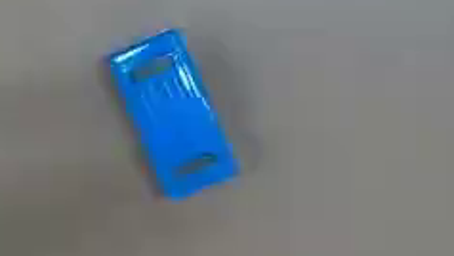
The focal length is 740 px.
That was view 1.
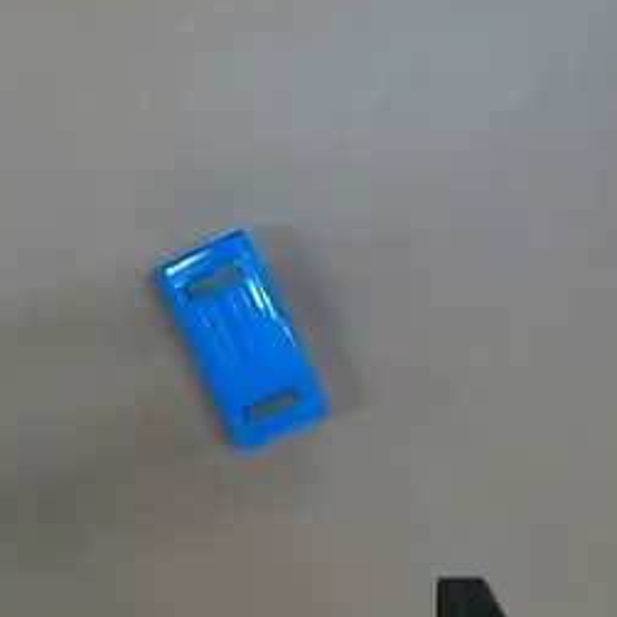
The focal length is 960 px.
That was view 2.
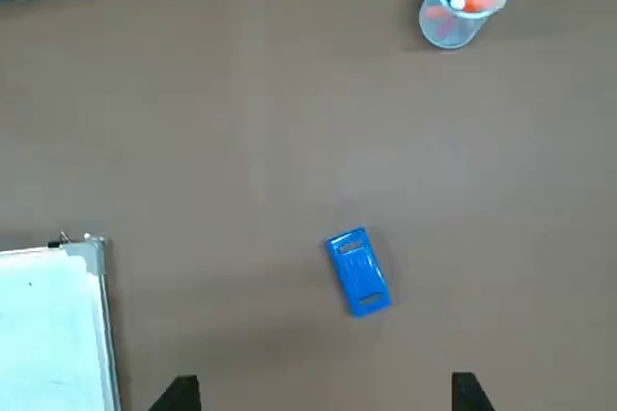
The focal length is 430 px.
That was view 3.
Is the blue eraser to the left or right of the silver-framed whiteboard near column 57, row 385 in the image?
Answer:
right
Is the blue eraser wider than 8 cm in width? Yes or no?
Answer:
no
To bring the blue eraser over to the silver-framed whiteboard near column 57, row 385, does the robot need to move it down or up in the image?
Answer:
down
